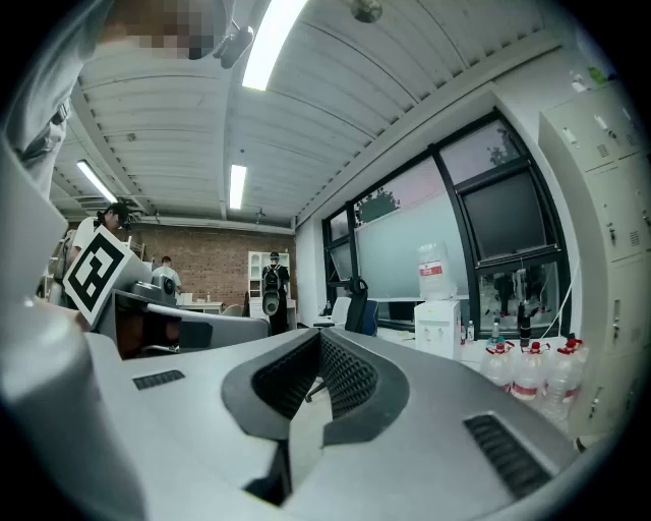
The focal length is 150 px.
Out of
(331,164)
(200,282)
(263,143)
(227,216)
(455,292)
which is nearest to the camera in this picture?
(455,292)

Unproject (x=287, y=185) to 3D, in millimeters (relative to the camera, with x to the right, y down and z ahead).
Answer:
(-664, -1321, 2771)

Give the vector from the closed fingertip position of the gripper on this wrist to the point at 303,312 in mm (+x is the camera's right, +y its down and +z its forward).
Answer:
(-460, 1438, 3646)

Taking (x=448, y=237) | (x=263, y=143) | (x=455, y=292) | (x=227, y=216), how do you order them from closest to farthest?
(x=455, y=292), (x=448, y=237), (x=263, y=143), (x=227, y=216)

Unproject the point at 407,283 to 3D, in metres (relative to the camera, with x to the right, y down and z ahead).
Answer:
(1.146, 0.389, 1.887)

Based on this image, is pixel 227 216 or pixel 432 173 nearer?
pixel 432 173

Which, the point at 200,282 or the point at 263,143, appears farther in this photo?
the point at 200,282

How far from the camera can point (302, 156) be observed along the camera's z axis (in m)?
2.084

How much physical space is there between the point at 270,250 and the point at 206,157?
2613 millimetres

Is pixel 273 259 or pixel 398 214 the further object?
pixel 273 259

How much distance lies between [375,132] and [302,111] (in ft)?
3.339

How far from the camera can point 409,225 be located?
1.892 m

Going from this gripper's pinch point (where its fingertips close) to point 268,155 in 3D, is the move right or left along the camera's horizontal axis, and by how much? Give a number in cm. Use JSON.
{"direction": "left", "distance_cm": 78.9}

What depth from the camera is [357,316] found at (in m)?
1.302

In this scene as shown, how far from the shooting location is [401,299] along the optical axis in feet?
6.381

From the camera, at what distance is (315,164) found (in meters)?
2.284

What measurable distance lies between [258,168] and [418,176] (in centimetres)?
240.1

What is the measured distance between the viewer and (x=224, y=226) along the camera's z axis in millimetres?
3304

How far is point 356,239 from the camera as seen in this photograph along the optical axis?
2.801m

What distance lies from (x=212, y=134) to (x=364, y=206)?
2.593 meters

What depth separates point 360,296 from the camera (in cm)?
139.5

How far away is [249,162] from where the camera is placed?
2.046 meters

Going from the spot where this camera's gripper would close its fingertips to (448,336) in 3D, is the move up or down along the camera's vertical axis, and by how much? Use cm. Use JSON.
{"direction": "down", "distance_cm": 52.8}

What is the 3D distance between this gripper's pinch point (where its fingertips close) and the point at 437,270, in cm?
124.8

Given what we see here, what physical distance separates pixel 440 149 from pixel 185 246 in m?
5.100

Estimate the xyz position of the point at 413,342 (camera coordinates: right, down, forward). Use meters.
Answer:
(0.979, 0.943, 1.370)

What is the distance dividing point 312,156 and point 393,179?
1.285m
